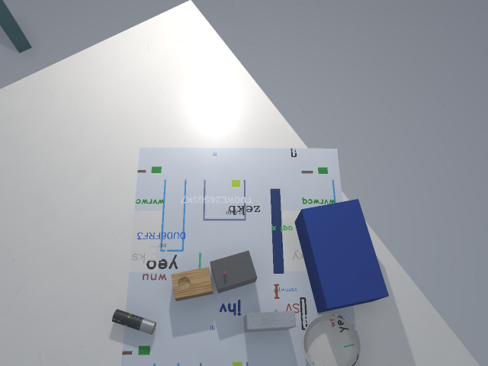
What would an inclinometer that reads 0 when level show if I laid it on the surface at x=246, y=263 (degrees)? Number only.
0

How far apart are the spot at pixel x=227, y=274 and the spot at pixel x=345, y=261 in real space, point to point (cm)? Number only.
19.4

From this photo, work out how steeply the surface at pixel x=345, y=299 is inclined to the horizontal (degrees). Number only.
0

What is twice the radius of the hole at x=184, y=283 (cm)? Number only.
2.0

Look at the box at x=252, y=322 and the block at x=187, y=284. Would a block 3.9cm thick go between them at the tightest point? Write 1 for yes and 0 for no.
1

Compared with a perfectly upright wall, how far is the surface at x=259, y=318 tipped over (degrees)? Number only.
90

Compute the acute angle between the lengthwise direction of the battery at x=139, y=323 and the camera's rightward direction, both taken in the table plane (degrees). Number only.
17

